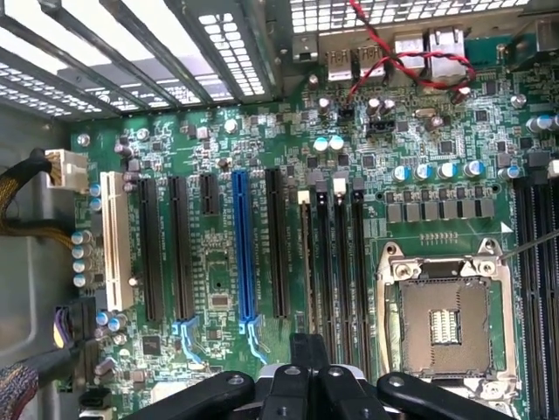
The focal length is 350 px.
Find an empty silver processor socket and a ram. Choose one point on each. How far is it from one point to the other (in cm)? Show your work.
Empty silver processor socket: at (445, 324), depth ≈ 20.2 cm
Ram: at (307, 262), depth ≈ 20.8 cm
Difference across the image ≈ 8.9 cm
Depth difference = 20.8 − 20.2 = 0.6 cm
Distance = √(difference across the image² + depth difference²) = √(8.9² + 0.6²) = 8.9 cm
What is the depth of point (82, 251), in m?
0.218
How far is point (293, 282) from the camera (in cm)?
21.2
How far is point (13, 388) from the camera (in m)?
0.150
